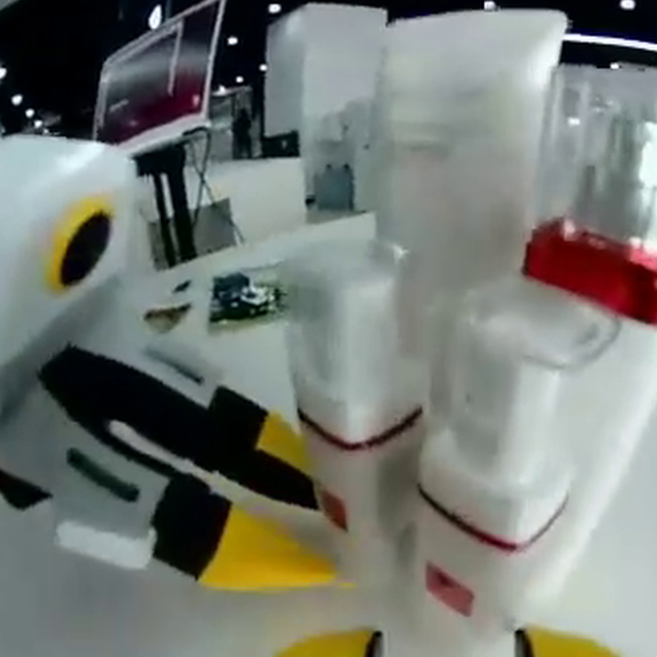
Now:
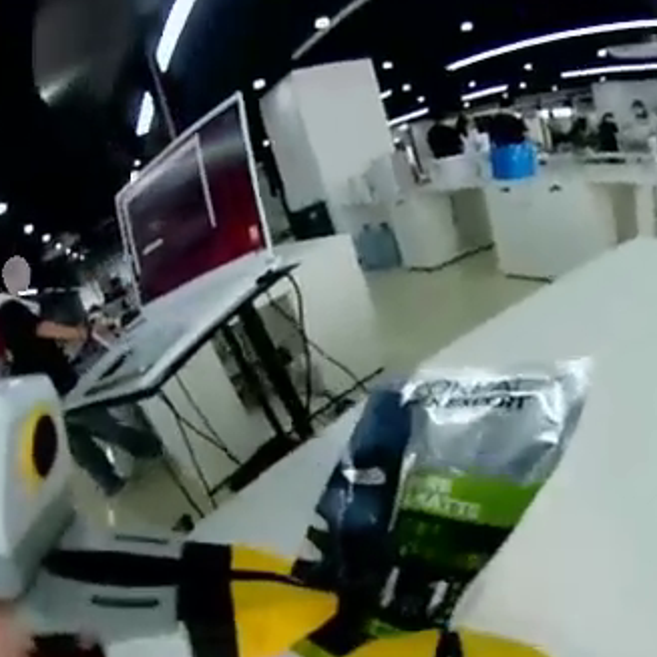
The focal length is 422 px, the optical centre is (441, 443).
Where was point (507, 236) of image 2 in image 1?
hidden
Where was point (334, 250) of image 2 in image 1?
[285, 169]
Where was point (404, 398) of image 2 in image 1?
moved
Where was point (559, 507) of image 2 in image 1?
hidden
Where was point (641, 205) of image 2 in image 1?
hidden
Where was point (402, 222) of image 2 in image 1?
[363, 166]
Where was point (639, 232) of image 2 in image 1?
hidden
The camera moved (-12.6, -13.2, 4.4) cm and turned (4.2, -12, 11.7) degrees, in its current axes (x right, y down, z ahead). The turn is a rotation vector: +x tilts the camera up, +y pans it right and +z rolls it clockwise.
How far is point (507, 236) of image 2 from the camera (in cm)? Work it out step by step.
In image 1: hidden, so can't triangulate
Estimated depth ≈ 275.5 cm
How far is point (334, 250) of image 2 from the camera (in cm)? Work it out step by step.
In image 1: (285, 169)
Lens distortion: too large to triangulate
Estimated depth ≈ 184.9 cm
